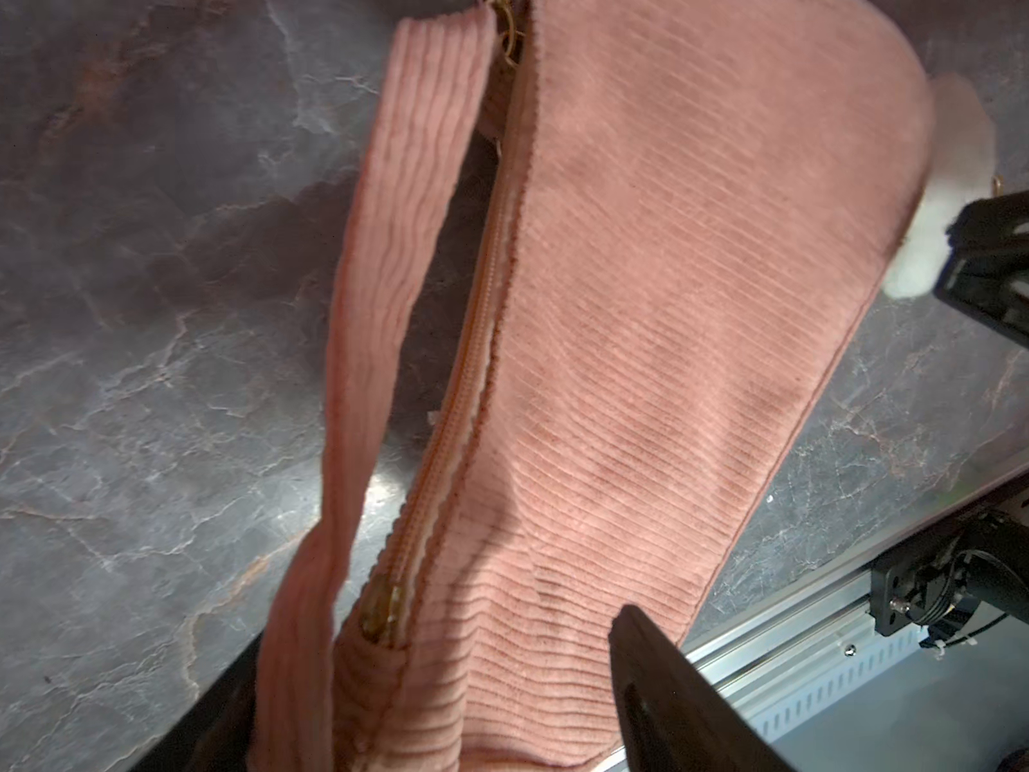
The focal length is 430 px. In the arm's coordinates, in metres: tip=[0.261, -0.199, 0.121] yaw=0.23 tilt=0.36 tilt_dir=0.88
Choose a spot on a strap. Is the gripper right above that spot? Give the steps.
Strap: pixel (293, 657)
Where the gripper would land: (389, 439)
Gap right in the picture ≈ -0.032 m
Gap up in the picture ≈ 0.011 m (as if seen from straight overhead; perspective puts the point's pixel below the landing spot)
Picture right, in the arm's axes = (cos(yaw), sin(yaw)) = (cos(0.23), sin(0.23)) = (0.974, 0.228)
Picture up, in the arm's axes = (-sin(yaw), cos(yaw)) = (-0.228, 0.974)
Move = gap right × picture right + gap up × picture up = -0.032 × (0.974, 0.228) + 0.011 × (-0.228, 0.974) = (-0.034, 0.003) m
Goal = tip + move = (0.261, -0.199) + (-0.034, 0.003) = (0.227, -0.196) m
Length of the move = √((-0.034)² + 0.003²) = 0.034 m
Lined up (within 0.02 m)? 0.034 ≥ 0.02, so no
